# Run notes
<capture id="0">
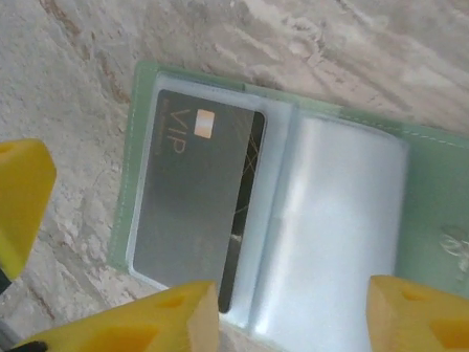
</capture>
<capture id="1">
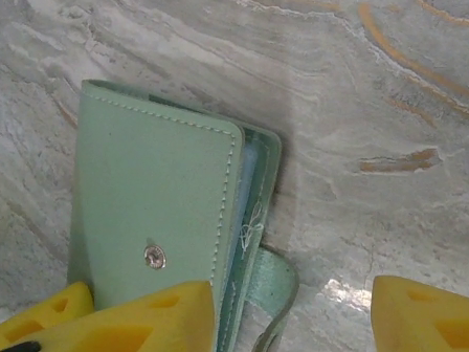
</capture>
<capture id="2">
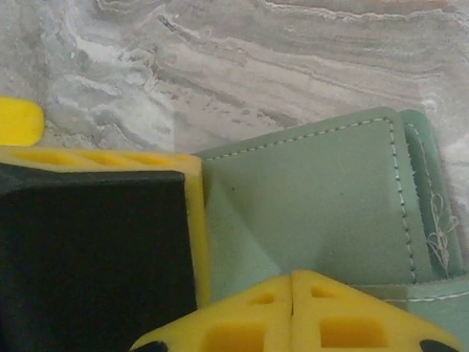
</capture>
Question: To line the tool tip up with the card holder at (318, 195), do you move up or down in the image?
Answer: up

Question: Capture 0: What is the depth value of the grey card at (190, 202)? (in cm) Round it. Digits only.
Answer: 18

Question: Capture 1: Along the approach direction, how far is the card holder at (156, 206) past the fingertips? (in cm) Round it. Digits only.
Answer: 4

